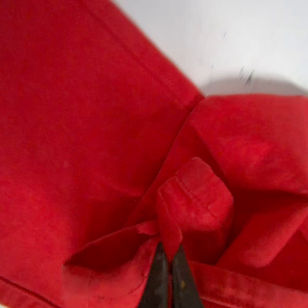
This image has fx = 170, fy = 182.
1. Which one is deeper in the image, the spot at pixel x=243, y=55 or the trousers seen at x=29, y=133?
spot at pixel x=243, y=55
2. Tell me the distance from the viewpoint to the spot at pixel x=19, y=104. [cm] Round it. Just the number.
11
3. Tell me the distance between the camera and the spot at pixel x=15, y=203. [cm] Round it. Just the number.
11
